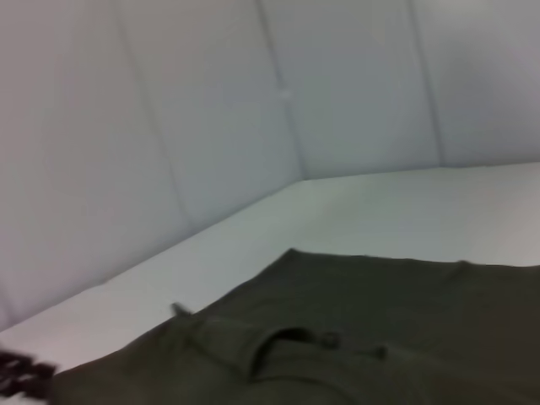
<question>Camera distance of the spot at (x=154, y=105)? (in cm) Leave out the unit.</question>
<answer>103.5</answer>
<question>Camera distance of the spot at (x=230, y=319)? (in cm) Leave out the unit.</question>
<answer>62.2</answer>
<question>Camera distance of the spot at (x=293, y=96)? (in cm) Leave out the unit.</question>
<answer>125.8</answer>
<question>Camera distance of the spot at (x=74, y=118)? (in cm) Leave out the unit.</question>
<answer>92.3</answer>
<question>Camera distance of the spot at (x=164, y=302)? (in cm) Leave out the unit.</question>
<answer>74.4</answer>
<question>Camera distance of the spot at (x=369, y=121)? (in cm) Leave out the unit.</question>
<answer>113.5</answer>
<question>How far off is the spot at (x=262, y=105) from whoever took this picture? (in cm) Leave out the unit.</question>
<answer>123.7</answer>
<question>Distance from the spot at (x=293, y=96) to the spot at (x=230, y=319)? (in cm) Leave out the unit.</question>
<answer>76.1</answer>
